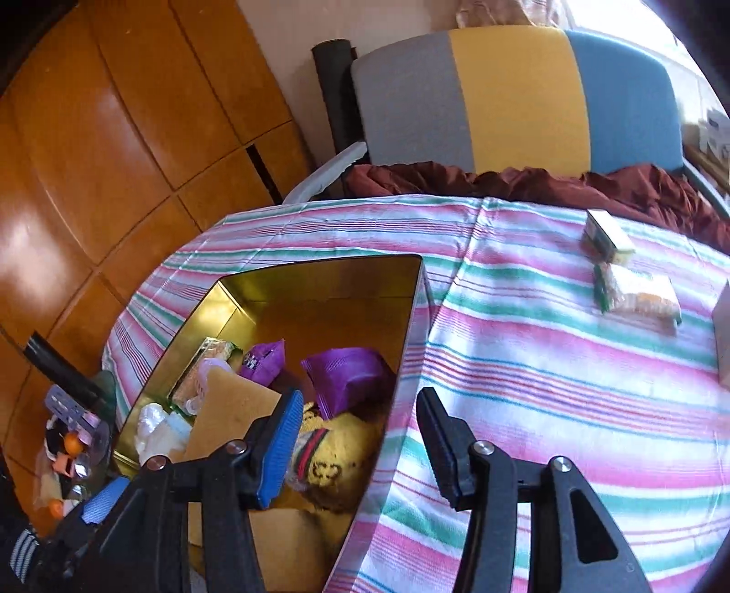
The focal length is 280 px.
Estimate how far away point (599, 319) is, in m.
0.174
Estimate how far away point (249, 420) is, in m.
0.157
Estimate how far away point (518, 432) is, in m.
0.150
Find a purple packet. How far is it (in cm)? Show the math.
Position in the image: (346, 377)
Opposite edges: (314, 390), (385, 362)
Apparent size = √((385 - 314)² + (390 - 362)²) = 76 px
Physical size ≈ 5.5 cm
Depth = focal length · physical size / apparent size = 280 · 5.5 / 76 = 20.3 cm
